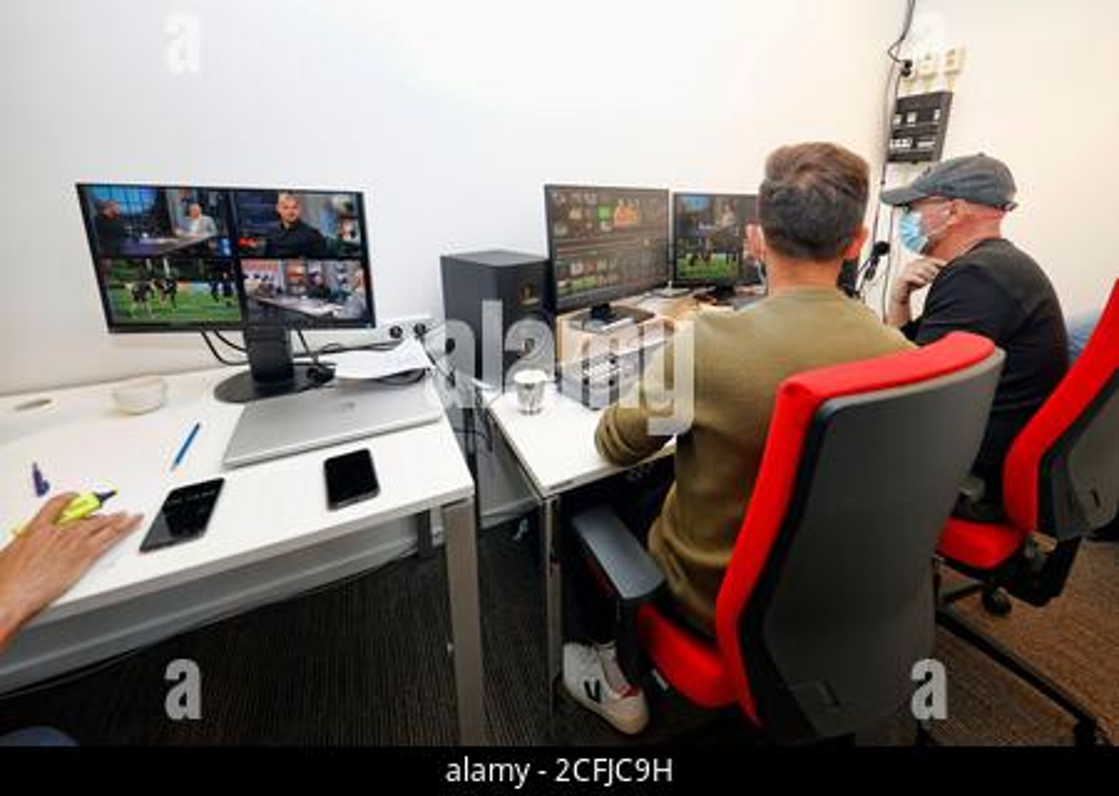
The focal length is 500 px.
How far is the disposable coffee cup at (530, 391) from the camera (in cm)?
124.0
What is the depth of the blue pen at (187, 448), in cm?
100.9
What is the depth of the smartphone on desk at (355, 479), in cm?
89.5
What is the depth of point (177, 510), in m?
0.800
